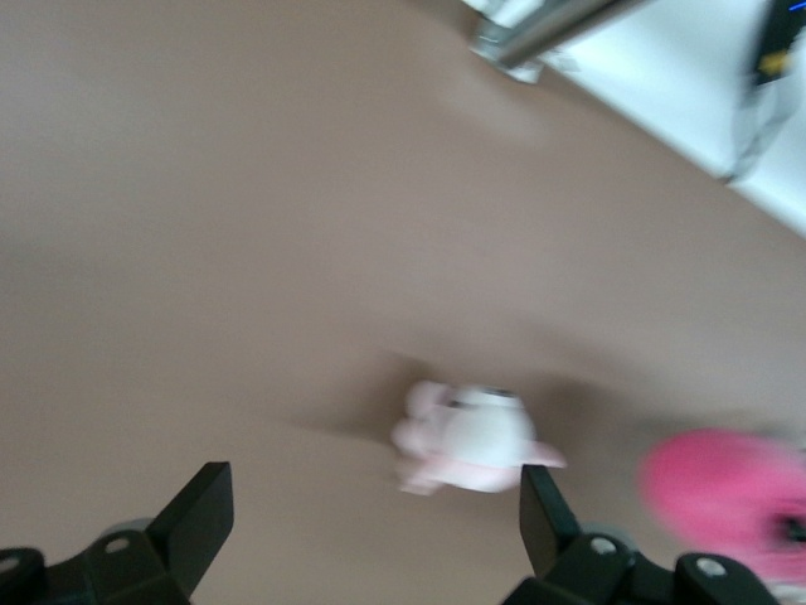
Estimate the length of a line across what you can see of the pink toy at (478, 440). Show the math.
Physical size ≈ 10.8 cm
Edges: (475, 387), (481, 490)
Apparent size = √((481 − 475)² + (490 − 387)²) = 103 px
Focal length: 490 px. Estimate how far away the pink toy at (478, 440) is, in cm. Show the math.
Distance = focal length × physical size ÷ apparent size = 490 × 10.8 ÷ 103 = 51.4 cm
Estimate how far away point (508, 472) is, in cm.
49.3
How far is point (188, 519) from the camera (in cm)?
12.1
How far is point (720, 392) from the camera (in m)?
0.792
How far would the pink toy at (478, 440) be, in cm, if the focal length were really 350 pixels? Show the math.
Distance = focal length × physical size ÷ apparent size = 350 × 10.8 ÷ 103 = 36.7 cm
